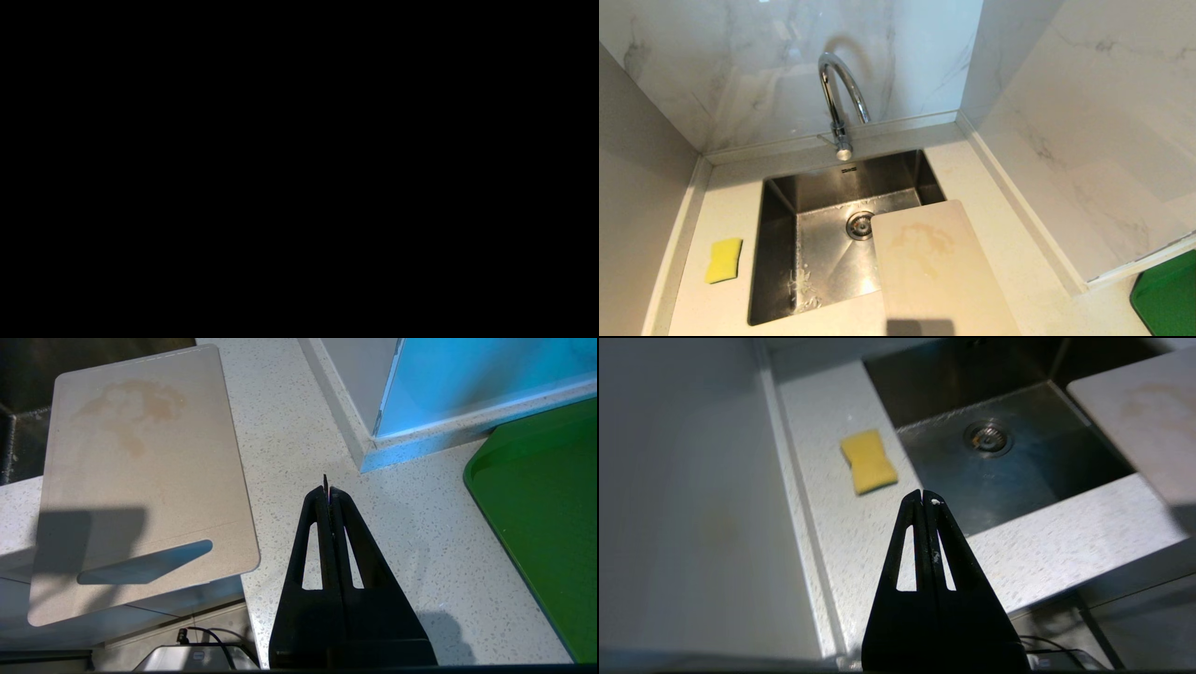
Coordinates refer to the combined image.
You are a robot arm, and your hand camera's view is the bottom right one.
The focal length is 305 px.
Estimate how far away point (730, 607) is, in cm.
23.6
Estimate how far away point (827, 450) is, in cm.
48.8
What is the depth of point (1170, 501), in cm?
40.2
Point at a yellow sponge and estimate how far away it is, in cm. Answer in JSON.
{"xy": [869, 460], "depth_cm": 44.3}
